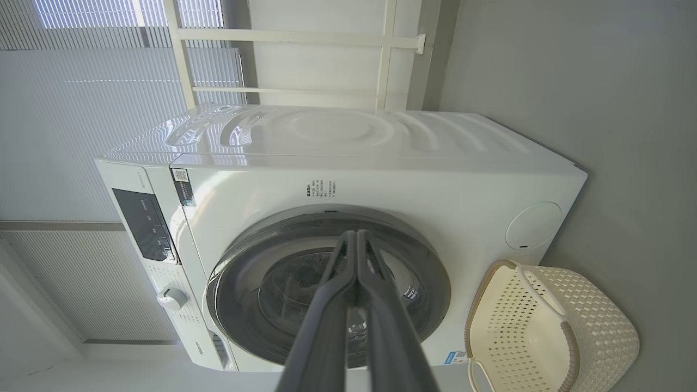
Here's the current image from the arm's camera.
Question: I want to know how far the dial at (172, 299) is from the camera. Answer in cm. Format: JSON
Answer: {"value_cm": 49.7}

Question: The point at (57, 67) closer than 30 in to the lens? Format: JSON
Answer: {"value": false}

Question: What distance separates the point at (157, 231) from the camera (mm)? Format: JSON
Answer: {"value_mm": 427}

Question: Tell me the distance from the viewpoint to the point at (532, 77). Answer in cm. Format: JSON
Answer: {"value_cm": 59.1}

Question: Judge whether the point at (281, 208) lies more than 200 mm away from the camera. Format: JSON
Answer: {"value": true}

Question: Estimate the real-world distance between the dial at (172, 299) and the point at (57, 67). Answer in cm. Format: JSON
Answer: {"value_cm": 122.3}

